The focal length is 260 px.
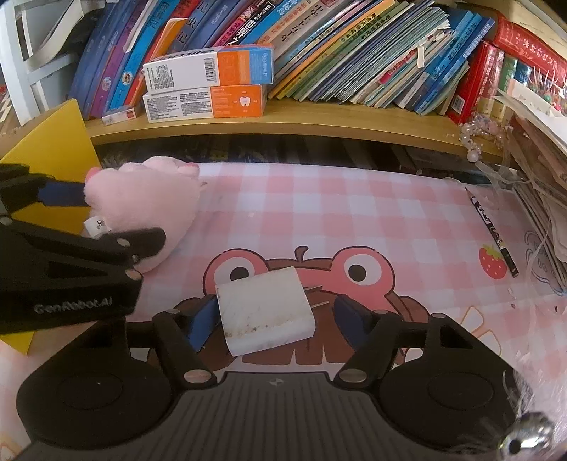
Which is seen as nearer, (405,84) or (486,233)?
(486,233)

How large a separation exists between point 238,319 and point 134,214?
9.1 centimetres

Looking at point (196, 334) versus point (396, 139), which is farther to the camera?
point (396, 139)

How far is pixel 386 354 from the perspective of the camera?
64 millimetres

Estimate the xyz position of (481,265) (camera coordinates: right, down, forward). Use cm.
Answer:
(18.8, 2.6, 18.6)

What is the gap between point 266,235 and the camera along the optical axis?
21.3cm

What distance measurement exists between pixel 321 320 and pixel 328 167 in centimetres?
17.1

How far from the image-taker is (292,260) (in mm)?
197

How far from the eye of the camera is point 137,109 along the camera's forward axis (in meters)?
0.300

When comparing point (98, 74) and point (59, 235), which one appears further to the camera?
point (98, 74)

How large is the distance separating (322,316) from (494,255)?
0.189m

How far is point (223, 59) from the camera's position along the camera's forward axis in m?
0.224

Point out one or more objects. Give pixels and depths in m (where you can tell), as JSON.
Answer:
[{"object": "stained white block", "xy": [264, 312], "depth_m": 0.141}, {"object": "wooden shelf", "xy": [284, 124], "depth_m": 0.268}, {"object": "pencil", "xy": [493, 231], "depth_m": 0.208}, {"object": "plush", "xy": [149, 199], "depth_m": 0.158}, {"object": "box", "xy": [53, 142]}]

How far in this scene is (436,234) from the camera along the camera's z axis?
21.1 centimetres

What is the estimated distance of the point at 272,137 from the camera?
17.22 inches

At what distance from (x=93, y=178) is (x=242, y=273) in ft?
0.413

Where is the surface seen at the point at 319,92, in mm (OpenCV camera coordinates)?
(55, -179, 294)

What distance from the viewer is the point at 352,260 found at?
196 mm
